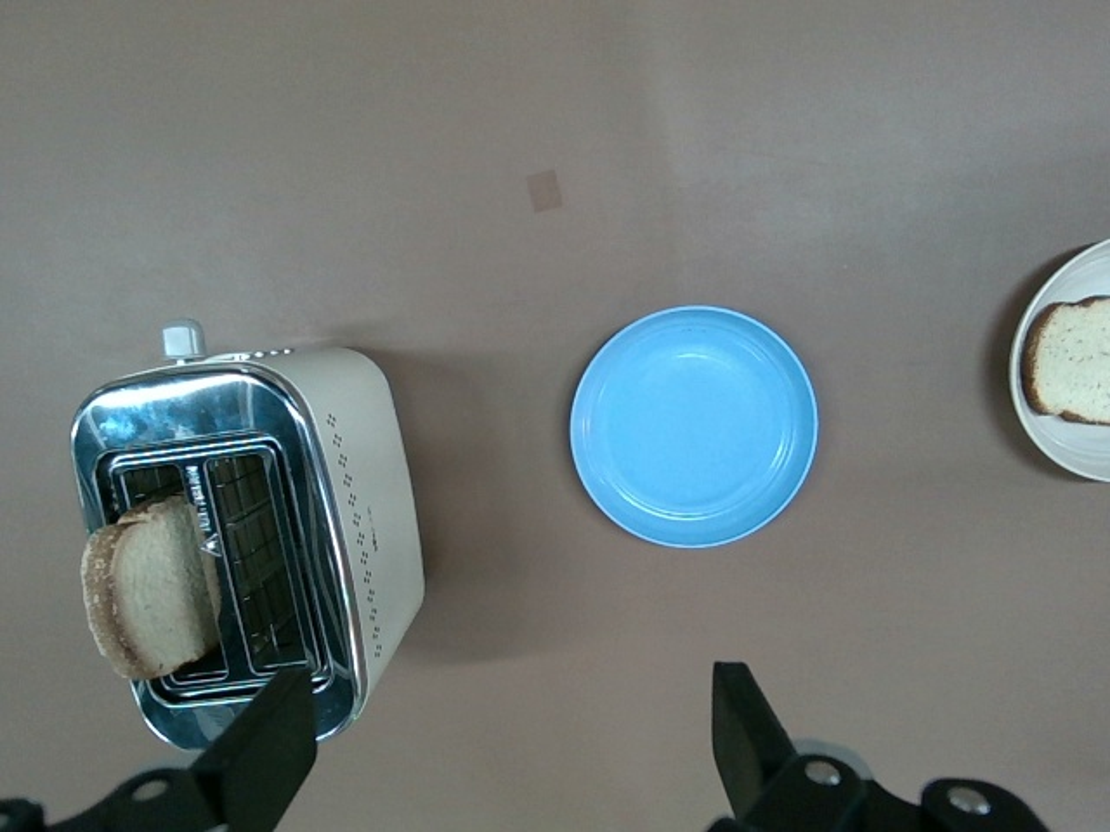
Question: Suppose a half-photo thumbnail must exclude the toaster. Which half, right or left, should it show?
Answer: Right

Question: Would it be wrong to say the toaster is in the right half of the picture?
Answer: Yes

